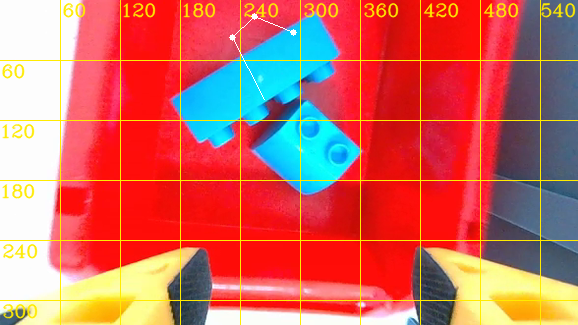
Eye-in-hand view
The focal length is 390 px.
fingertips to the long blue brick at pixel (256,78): Left: 2.0 centimetres, up: 2.4 centimetres, forward: 6.8 centimetres
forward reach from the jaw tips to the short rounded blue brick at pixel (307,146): 6.6 centimetres
